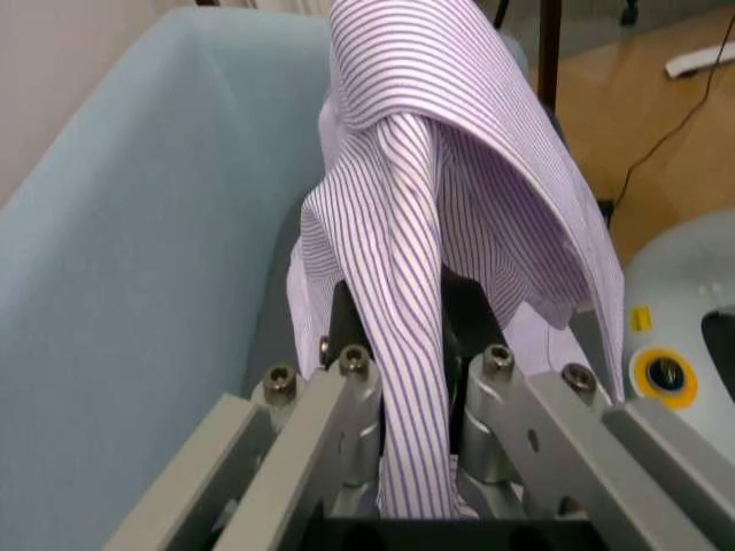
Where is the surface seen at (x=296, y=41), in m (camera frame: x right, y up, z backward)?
(-0.131, 0.347, -0.727)

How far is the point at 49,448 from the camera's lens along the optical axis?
413 mm

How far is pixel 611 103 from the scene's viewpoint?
1263 mm

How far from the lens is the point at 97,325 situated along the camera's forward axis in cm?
48.3

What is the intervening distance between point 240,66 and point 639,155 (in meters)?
1.150

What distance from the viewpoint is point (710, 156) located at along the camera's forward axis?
1.045 meters

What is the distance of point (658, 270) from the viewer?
699 mm

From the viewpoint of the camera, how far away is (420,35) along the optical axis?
12.6cm

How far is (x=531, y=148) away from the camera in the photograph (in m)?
0.135

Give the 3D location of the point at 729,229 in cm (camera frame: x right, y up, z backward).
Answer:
(67.7, 6.8, -68.3)

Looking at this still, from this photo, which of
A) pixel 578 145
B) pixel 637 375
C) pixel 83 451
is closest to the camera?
pixel 83 451

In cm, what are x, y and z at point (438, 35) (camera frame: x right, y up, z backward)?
(2.6, 6.3, -12.7)

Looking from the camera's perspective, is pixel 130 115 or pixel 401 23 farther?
pixel 130 115

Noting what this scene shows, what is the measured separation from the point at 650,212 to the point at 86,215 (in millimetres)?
1280

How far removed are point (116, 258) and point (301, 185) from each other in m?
0.427

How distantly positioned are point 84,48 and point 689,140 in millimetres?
1521

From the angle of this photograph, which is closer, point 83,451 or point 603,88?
point 83,451

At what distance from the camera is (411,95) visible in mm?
121

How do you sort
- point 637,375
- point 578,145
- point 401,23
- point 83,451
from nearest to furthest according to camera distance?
point 401,23 < point 83,451 < point 637,375 < point 578,145

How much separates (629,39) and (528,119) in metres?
1.691

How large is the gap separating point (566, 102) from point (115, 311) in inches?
56.70

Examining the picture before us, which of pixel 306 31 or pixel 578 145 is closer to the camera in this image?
pixel 306 31

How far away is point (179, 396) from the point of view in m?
0.591
